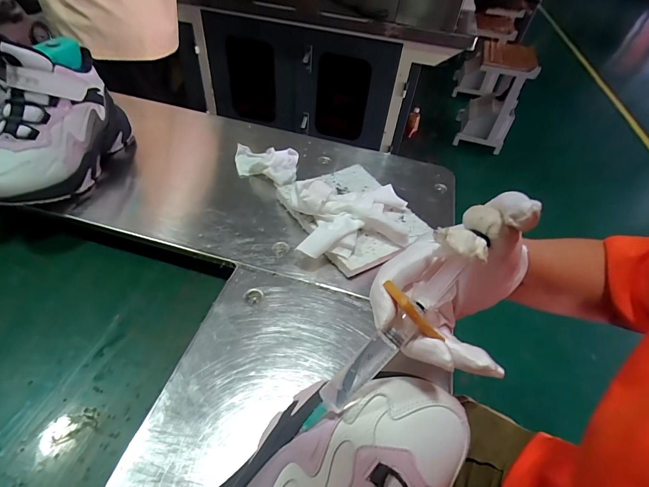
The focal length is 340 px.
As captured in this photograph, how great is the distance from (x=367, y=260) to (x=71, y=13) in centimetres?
81.9

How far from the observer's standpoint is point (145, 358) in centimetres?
32.8

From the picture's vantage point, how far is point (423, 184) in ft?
1.675

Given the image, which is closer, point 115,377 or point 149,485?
point 149,485

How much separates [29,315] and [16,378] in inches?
2.69

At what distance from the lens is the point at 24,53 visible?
36.9 cm

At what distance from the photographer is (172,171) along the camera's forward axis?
2.196 feet

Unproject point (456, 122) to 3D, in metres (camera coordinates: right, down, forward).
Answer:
(0.907, -0.834, 2.334)

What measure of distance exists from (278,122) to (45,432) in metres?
1.543

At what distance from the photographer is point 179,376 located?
28.5 centimetres

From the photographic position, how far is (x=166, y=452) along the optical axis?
247 mm

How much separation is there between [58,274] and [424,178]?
49.4cm

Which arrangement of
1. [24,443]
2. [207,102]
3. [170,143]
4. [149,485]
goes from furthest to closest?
[207,102], [170,143], [24,443], [149,485]

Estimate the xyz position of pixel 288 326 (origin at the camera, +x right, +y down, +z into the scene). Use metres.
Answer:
(-0.034, 0.081, 0.327)

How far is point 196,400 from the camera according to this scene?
274mm

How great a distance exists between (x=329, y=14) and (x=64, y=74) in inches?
46.14

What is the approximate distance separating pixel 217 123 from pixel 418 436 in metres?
0.558

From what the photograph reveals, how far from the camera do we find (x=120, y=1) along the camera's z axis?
0.730 meters

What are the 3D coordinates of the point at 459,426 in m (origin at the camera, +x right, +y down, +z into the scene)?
(0.086, 0.117, 0.216)

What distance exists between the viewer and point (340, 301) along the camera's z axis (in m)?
0.352

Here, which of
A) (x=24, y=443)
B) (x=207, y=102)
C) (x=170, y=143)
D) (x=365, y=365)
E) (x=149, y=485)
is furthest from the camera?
(x=207, y=102)

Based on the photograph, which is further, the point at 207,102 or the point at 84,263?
the point at 207,102
